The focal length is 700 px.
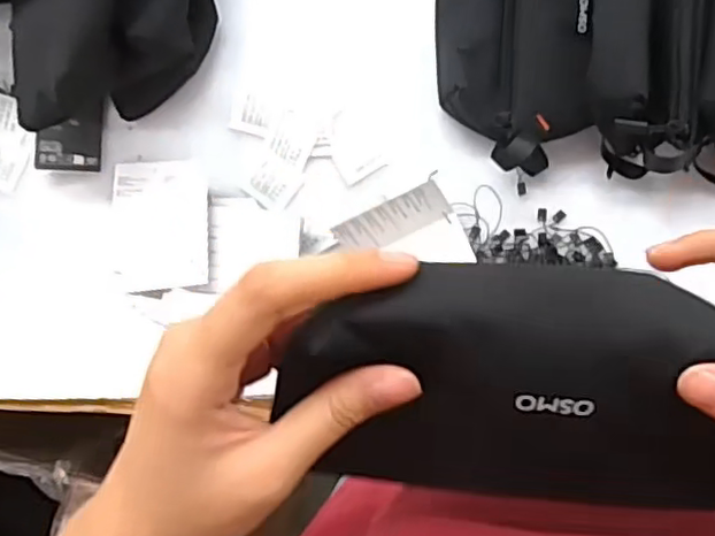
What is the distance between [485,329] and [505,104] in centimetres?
34.2

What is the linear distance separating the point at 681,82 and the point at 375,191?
255mm

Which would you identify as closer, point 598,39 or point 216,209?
point 598,39

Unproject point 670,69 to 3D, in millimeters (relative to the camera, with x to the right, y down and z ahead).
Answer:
(226, -143, 472)

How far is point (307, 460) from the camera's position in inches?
9.47

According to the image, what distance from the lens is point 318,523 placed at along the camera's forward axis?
40.9 centimetres

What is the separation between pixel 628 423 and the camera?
324mm

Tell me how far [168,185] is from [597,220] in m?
0.353

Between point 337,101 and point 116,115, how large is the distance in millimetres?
191

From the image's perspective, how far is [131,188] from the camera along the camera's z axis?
64.0cm

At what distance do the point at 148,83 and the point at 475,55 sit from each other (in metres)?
0.264

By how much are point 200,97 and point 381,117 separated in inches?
6.22

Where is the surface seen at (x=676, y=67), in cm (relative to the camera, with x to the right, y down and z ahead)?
(22.8, -14.4, 46.7)

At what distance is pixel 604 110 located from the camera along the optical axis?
1.604ft

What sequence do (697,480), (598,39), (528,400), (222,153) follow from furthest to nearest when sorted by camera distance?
(222,153) > (598,39) > (697,480) > (528,400)

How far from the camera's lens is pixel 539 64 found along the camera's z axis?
50.9cm

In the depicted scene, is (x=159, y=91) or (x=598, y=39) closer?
(x=598, y=39)

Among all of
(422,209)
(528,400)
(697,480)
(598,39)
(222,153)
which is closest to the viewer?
(528,400)

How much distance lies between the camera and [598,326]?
221 millimetres

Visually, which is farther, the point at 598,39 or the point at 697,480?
the point at 598,39

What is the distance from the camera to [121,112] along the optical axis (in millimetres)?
622

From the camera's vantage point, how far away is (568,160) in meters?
0.546

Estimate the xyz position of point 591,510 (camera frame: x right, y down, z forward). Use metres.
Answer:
(0.107, 0.110, 0.311)
